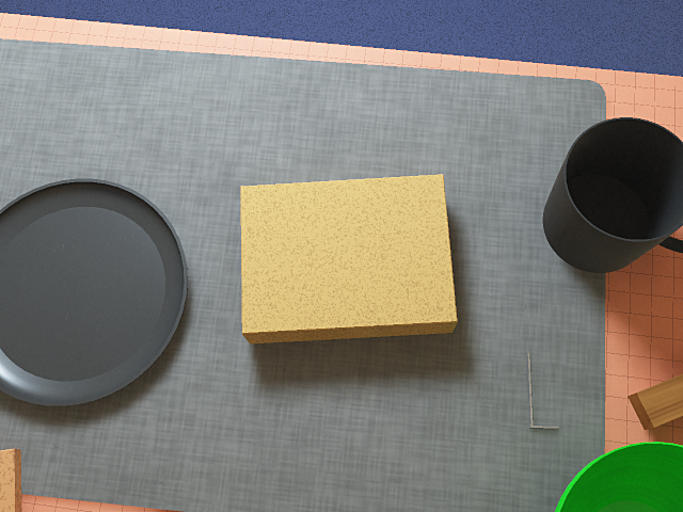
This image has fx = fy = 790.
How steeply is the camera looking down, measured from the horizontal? 73°
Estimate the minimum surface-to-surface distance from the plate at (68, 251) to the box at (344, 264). 5 centimetres
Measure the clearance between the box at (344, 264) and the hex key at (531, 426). 6 centimetres
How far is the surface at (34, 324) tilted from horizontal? 0°
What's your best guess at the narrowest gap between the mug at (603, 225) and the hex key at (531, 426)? 8 centimetres
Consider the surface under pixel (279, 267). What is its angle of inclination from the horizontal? 0°
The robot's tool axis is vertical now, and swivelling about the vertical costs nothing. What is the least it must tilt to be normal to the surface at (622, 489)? 45°
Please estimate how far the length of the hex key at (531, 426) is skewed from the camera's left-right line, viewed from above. 88°
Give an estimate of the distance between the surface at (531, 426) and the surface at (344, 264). 19 centimetres
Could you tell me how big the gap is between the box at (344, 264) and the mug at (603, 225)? 8 centimetres
